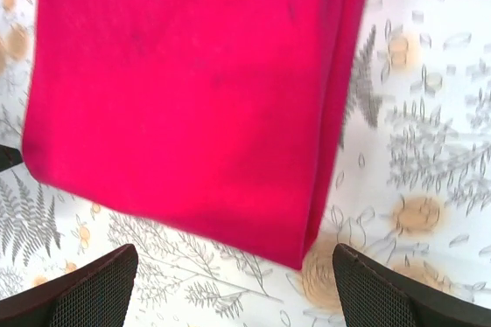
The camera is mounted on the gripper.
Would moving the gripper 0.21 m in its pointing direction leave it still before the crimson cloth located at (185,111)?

no

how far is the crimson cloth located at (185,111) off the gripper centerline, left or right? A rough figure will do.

3 cm left, roughly.

